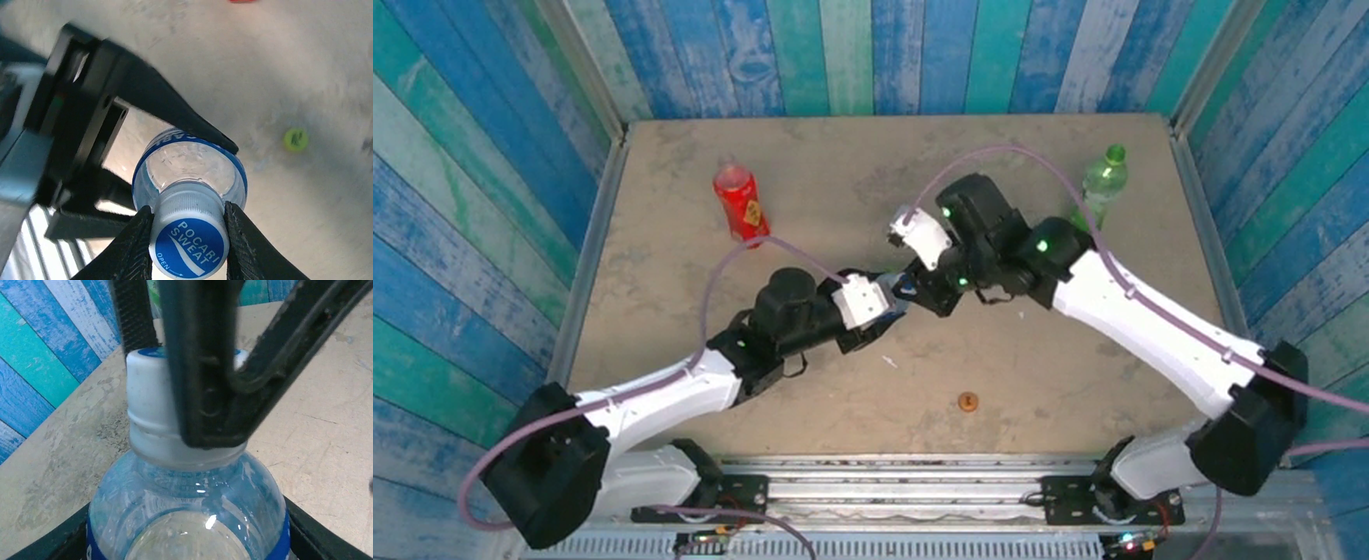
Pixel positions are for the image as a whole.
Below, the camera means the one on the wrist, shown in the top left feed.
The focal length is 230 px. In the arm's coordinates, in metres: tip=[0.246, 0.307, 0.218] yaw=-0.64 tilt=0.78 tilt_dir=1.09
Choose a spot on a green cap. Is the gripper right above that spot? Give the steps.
Green cap: at (295, 140)
Going straight down, the gripper lands at: (216, 208)
Offset right in the image ≈ 0.108 m
Offset up in the image ≈ 0.086 m
Image right, in the arm's axes = (cos(yaw), sin(yaw)) = (cos(-0.64), sin(-0.64)) = (0.802, -0.597)
Image up, in the arm's axes = (-sin(yaw), cos(yaw)) = (0.597, 0.802)
Move = offset right × image right + offset up × image up = 0.108 × (0.802, -0.597) + 0.086 × (0.597, 0.802) = (0.138, 0.004) m
Target = tip + move = (0.246, 0.307) + (0.138, 0.004) = (0.384, 0.311) m
Distance to move = √(0.138² + 0.004²) = 0.138 m
Lined up (within 0.02 m)? 0.138 ≥ 0.02, so no
